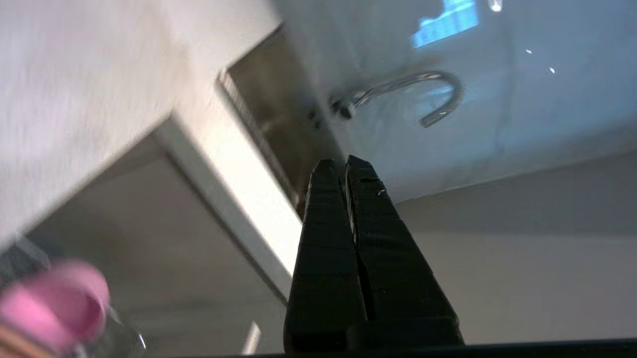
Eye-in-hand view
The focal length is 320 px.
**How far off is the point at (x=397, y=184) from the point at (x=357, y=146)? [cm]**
Roughly 17.5 cm.

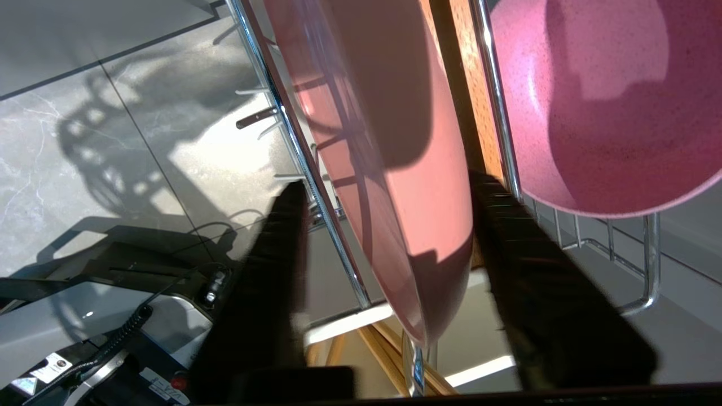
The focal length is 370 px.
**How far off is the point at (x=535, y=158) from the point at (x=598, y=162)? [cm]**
Roughly 3.5 cm.

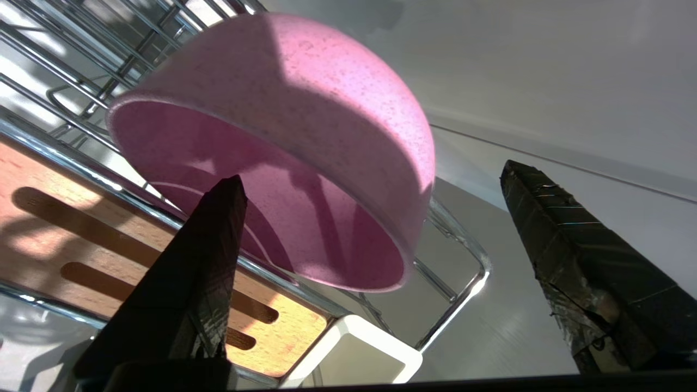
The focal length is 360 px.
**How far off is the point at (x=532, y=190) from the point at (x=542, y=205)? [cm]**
Roughly 0.8 cm.

